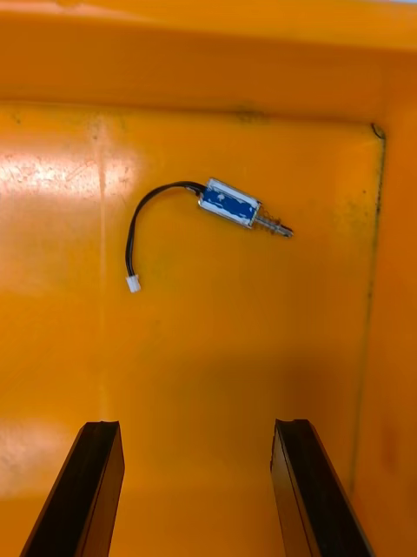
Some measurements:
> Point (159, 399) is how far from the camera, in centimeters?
Roughly 19 cm
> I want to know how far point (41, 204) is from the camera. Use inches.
Roughly 7 in
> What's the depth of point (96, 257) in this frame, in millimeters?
Roughly 182 mm
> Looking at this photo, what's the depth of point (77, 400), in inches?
Roughly 7 in
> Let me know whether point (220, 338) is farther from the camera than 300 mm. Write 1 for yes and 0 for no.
0
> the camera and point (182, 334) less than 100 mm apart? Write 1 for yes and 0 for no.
0
